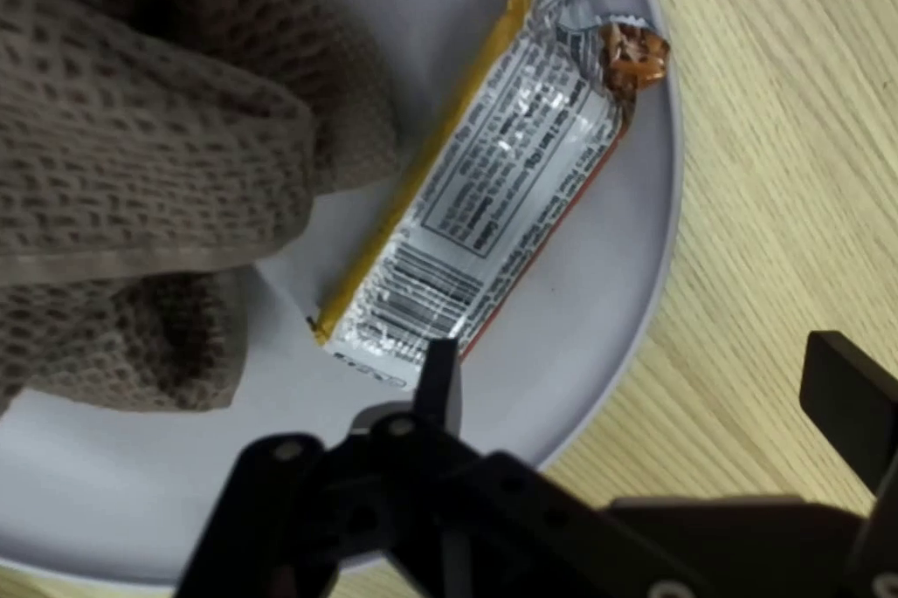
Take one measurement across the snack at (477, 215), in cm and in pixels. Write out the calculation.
Actual span ≈ 11.3 cm
Opposite edges: (378, 380), (597, 17)
Span in the image = √((597 − 378)² + (380 − 17)²) = 424 px
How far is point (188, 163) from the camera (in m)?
0.111
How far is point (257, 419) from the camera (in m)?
0.210
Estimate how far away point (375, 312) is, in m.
0.170
